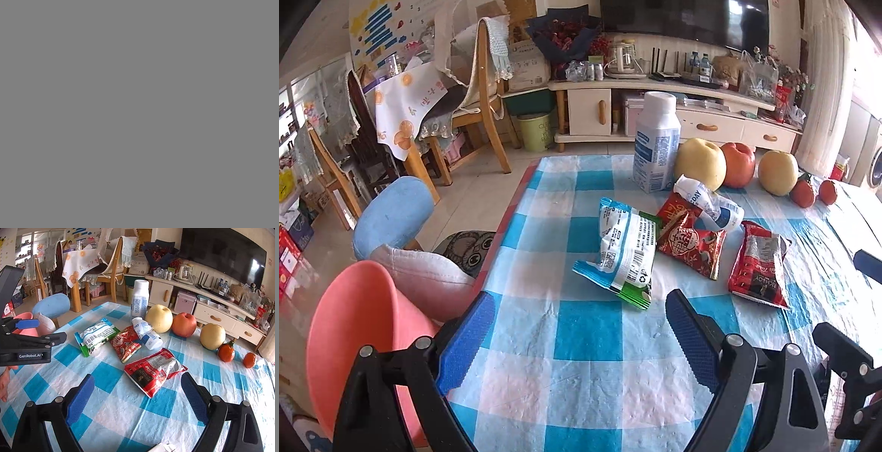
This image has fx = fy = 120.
Prompt: Which lies at the greater depth: the small red wrapper at <125, 345> or the red-and-black wrapper at <154, 370>?
Response: The small red wrapper.

Prompt: Is the spot at pixel <173, 292> nearer than 300 centimetres to the camera or not? (yes/no)
Response: Yes.

Prompt: Which one is closer to the lens, the spot at pixel <105, 403> or the spot at pixel <192, 396>, in this image?
Response: The spot at pixel <192, 396>.

Prompt: Can you tell how far the spot at pixel <79, 427> is from the camera? Roughly is fine.
Response: Approx. 13 centimetres.

